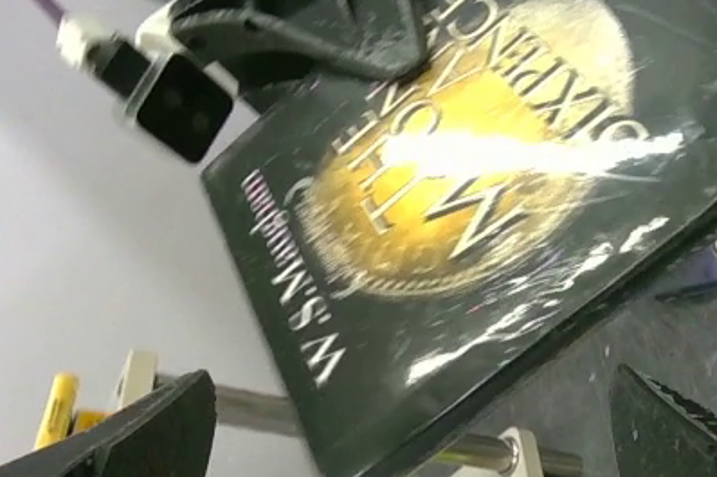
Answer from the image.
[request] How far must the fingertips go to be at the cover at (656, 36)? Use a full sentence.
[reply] The cover at (656, 36) is located 4.5 inches from the end effector's fingertips.
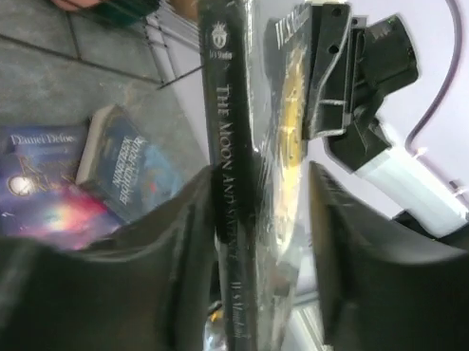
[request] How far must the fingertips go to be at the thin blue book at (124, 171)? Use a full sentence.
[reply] The thin blue book at (124, 171) is located 16.9 inches from the end effector's fingertips.
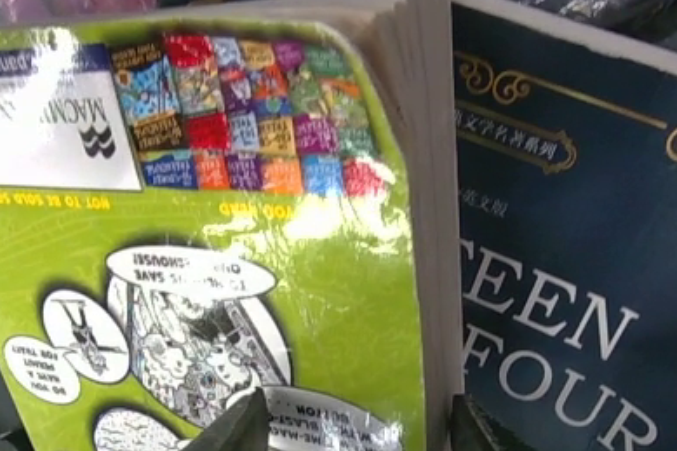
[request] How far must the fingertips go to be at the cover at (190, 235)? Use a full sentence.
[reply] The cover at (190, 235) is located 2.1 inches from the end effector's fingertips.
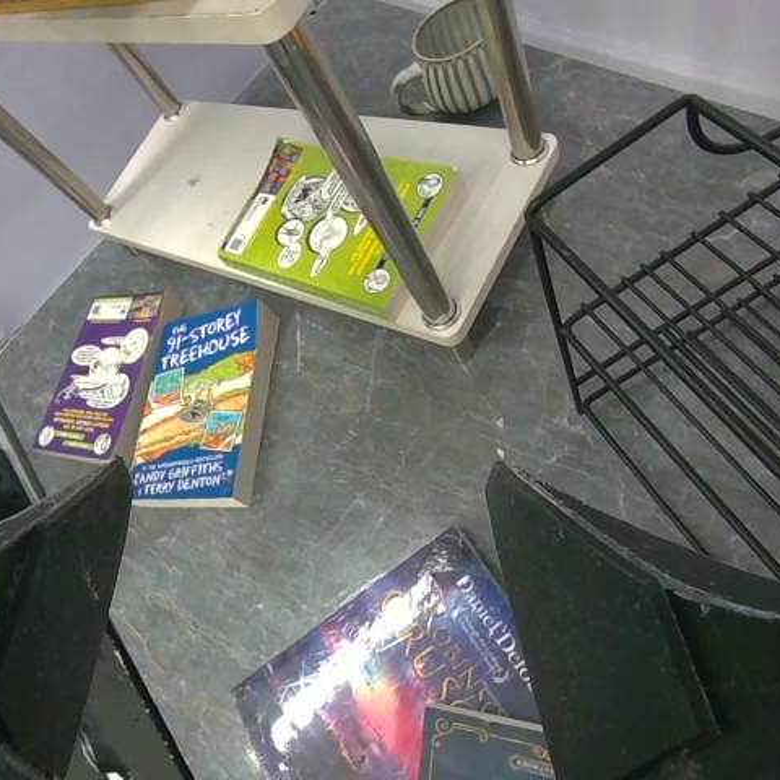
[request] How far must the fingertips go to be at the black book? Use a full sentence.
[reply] The black book is located 12.8 inches from the end effector's fingertips.
